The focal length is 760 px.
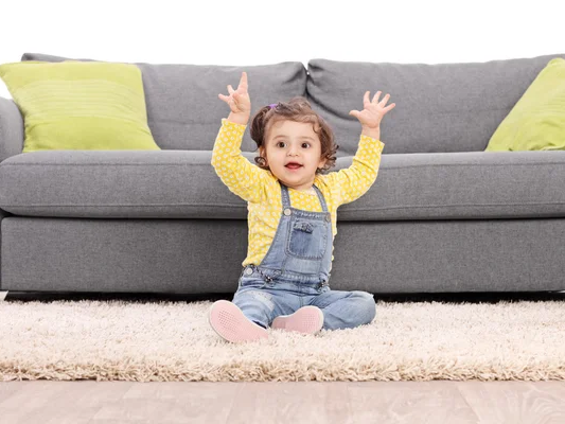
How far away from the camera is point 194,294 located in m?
2.56

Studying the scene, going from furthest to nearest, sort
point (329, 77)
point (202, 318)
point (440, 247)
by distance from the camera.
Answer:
point (329, 77)
point (440, 247)
point (202, 318)

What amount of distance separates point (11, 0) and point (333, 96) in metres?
1.59

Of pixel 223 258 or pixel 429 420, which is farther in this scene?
pixel 223 258

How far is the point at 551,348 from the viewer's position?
1486mm

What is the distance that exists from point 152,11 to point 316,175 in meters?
1.82

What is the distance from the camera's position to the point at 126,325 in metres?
1.79

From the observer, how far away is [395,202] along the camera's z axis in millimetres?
2200

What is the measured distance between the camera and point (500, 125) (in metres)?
2.85

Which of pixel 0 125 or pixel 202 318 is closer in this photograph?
pixel 202 318

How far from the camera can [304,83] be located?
3137 mm

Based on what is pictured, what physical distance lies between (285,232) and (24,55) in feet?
5.59

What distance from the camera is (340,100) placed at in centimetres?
304

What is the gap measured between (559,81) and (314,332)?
1.59 metres

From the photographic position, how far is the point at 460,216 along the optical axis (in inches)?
87.9

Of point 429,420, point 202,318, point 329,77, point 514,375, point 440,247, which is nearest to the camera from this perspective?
point 429,420

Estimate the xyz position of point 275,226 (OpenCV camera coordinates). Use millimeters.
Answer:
(-18, 36, 1899)

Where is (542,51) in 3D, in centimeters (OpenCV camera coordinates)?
(118, -73, 348)

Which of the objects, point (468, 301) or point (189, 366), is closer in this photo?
point (189, 366)

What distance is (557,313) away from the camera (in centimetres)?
200

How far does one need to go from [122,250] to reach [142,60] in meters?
1.48

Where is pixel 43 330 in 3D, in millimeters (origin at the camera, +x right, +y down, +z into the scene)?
(-535, 265, 1711)

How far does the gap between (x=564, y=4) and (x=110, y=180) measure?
2.32 meters
